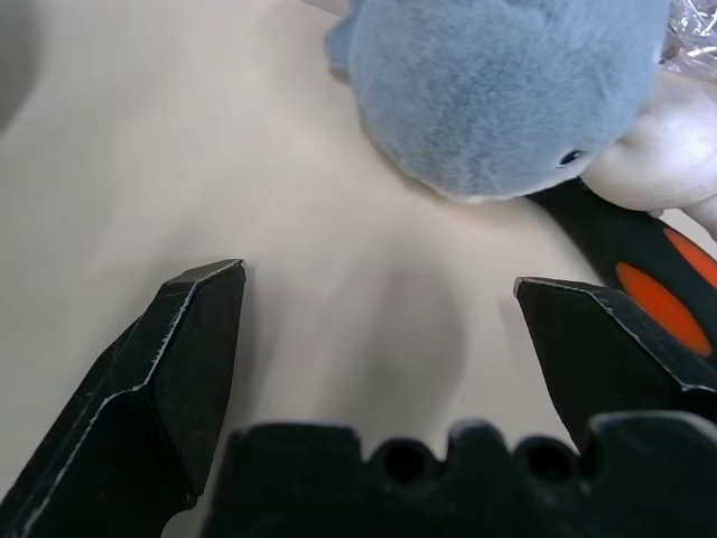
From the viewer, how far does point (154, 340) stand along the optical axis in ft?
0.210

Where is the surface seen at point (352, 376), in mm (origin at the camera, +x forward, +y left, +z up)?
(98, 0, -24)

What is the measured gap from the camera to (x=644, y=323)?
0.228ft

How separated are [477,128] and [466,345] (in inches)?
2.06

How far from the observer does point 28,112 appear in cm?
10.8

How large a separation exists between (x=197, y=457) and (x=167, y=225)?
0.185 ft

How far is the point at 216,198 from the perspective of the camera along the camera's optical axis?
11.2 cm

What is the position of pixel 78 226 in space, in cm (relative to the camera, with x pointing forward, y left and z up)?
(9.6, 6.0, 0.9)

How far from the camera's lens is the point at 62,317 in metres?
0.085

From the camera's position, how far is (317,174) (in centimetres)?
12.8

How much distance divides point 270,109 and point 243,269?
0.059 metres

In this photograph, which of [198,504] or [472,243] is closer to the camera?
[198,504]

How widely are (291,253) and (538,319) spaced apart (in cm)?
6.0

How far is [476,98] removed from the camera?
0.326 ft

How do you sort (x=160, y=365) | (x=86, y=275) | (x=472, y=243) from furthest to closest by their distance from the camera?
(x=472, y=243)
(x=86, y=275)
(x=160, y=365)

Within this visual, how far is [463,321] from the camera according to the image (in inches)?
4.52

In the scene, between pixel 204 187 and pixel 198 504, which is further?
pixel 204 187

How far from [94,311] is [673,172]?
140 mm

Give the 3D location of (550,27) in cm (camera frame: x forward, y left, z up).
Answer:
(9.4, -4.2, 5.2)

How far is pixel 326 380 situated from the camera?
0.315ft

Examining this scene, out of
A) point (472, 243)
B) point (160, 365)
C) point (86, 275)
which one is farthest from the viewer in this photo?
point (472, 243)

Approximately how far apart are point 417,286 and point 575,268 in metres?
0.058
